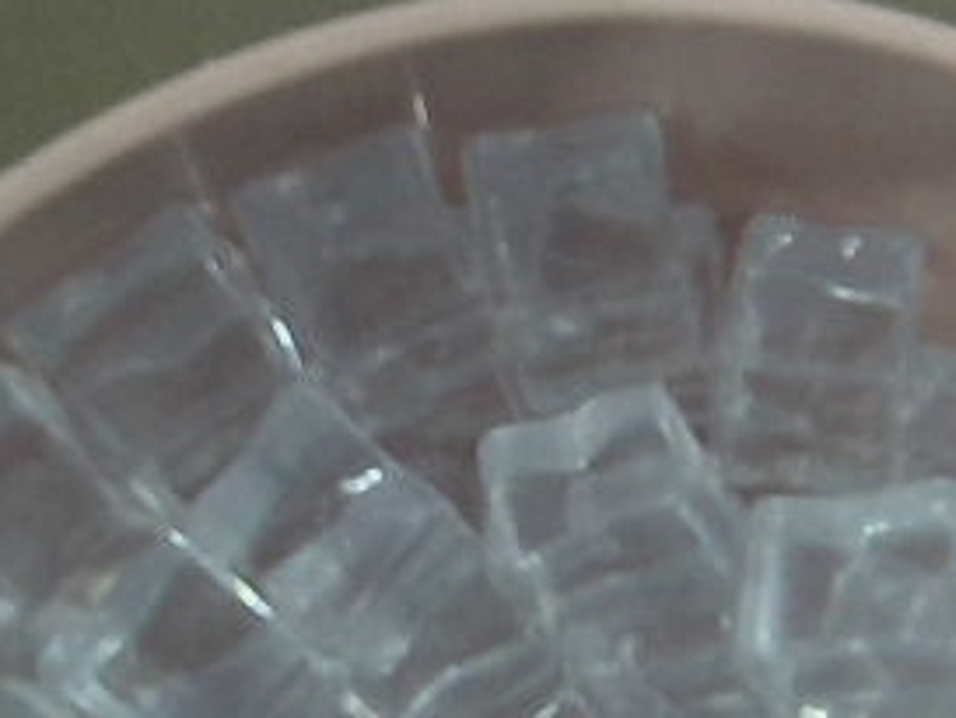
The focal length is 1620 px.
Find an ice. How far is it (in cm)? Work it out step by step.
Position in the image: (817, 313)
Opposite edges: (802, 489), (826, 227)
Size in pixels = √((826 - 802)² + (489 - 227)²) = 263 px
Real size ≈ 3.0 cm
Distance from the camera = focal length · real size / size in pixels = 1620 · 3.0 / 263 = 18.5 cm
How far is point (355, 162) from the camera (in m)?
0.153
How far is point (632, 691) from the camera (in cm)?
18.1
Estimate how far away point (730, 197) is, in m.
0.168
